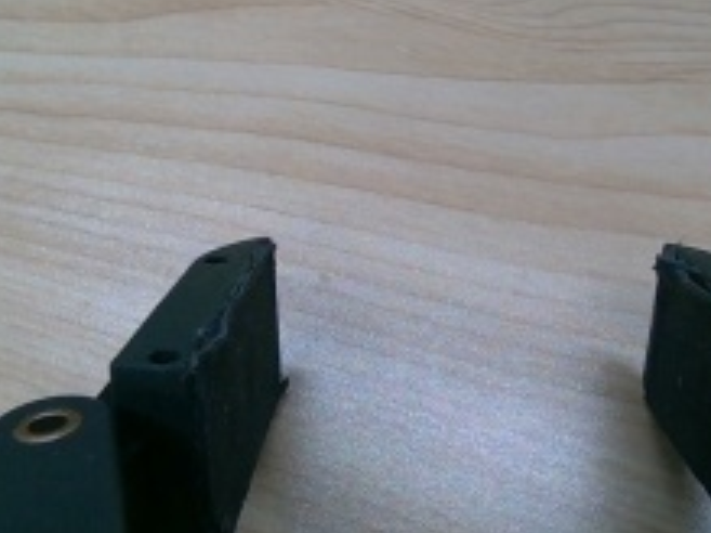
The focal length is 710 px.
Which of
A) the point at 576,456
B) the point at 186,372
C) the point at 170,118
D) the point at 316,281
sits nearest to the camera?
the point at 186,372

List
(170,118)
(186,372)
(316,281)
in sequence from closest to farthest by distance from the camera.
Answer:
(186,372) < (316,281) < (170,118)

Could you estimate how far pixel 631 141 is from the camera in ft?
0.442

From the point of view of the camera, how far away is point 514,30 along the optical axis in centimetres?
15.6

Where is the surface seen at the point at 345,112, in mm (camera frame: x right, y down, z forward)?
(-2, -31, 142)

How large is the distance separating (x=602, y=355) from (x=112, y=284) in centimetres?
8.1

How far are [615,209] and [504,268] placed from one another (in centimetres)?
2.5

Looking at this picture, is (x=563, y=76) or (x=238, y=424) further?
(x=563, y=76)

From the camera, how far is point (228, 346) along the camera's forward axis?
0.073 metres

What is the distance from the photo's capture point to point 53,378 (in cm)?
11.0

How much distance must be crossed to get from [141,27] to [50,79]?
23mm

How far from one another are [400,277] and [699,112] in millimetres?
73

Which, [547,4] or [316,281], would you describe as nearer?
[316,281]

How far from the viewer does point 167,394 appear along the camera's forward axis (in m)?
0.064

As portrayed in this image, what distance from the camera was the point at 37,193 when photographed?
5.25 inches

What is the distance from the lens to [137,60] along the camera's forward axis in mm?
155

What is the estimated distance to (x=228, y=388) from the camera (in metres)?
0.073

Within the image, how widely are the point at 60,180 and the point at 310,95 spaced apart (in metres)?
0.050

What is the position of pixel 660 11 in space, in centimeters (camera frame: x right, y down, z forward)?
(7.1, -5.9, 15.8)

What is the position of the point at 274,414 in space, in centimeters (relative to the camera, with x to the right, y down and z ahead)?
(-1.2, 2.2, 10.7)

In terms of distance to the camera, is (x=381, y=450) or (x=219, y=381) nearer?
(x=219, y=381)

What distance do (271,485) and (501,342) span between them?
41 millimetres

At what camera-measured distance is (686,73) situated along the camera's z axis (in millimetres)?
145
